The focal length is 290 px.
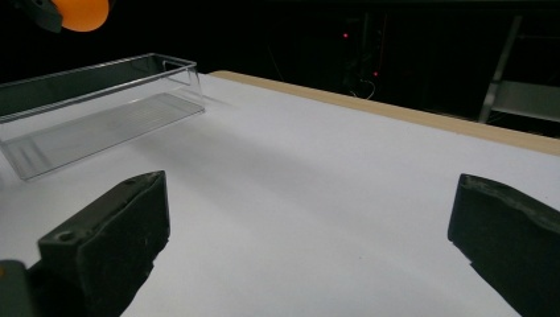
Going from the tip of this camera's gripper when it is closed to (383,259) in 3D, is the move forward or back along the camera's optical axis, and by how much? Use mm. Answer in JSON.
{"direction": "forward", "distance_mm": 97}

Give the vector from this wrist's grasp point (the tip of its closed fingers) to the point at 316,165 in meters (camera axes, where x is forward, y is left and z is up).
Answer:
(0.207, -0.032, -0.002)

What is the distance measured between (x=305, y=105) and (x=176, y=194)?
264mm

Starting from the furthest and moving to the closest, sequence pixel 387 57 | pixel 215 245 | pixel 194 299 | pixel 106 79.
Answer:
pixel 387 57, pixel 106 79, pixel 215 245, pixel 194 299

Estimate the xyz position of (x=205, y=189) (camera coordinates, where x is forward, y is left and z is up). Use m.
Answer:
(0.297, 0.077, -0.032)

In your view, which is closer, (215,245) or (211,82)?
(215,245)

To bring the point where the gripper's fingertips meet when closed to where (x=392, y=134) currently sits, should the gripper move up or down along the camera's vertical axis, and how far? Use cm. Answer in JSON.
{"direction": "up", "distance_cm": 3.8}

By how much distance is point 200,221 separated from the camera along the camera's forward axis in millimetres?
259

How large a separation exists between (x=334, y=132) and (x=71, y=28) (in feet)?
0.955

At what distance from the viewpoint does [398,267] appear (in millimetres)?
203

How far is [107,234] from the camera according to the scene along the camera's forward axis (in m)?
0.061

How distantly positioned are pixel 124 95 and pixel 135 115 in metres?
0.111

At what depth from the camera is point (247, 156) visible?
1.136 feet

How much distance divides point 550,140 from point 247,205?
0.385 m

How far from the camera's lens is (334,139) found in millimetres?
366

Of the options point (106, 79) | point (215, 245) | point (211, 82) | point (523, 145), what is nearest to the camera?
point (215, 245)

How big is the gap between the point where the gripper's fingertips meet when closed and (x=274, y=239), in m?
0.137

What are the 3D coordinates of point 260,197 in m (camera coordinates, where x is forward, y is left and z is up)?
(0.281, 0.018, -0.038)

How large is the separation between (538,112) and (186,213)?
167.2 centimetres

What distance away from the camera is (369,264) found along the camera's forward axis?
0.207m

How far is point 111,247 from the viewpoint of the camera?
63 mm

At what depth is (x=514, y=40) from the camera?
123.3 centimetres

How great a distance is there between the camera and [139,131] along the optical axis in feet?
1.387

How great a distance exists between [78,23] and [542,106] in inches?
68.16

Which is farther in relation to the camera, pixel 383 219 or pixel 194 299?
pixel 383 219

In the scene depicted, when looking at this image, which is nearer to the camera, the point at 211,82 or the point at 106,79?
the point at 106,79

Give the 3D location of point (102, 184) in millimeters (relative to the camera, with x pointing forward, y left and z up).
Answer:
(319, 198, -29)
